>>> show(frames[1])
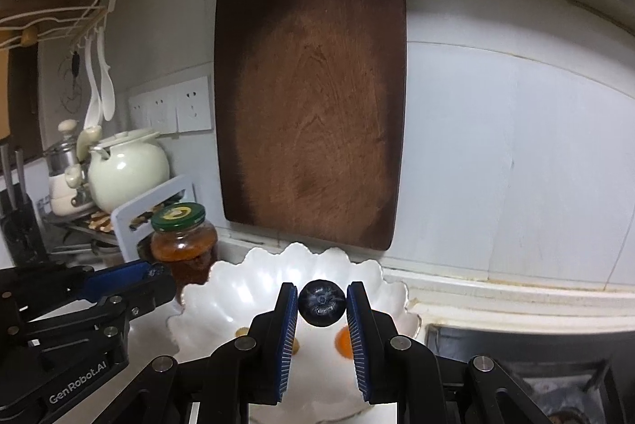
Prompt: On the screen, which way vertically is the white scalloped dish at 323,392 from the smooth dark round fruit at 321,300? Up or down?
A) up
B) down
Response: B

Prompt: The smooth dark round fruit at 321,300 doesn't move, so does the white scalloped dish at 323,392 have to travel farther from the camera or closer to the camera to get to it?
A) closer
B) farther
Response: A

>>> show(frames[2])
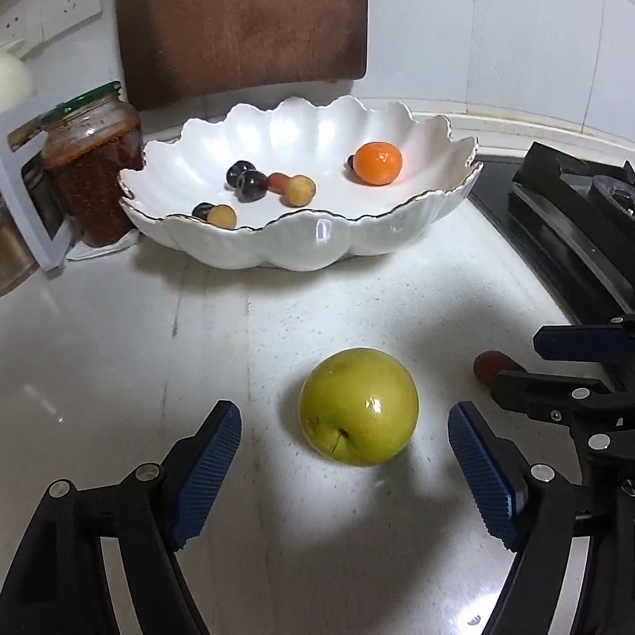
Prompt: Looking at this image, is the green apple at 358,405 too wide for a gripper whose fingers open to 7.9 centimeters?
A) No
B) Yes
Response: A

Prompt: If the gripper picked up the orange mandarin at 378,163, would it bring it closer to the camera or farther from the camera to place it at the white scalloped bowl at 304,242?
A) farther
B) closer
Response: B

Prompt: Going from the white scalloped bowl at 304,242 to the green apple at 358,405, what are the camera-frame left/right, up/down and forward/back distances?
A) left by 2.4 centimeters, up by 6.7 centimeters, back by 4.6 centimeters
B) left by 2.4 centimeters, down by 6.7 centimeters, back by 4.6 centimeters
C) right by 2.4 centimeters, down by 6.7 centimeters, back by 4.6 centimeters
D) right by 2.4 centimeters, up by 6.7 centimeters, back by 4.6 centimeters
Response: C

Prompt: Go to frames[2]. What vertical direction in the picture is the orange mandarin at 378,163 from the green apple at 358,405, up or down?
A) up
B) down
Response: A

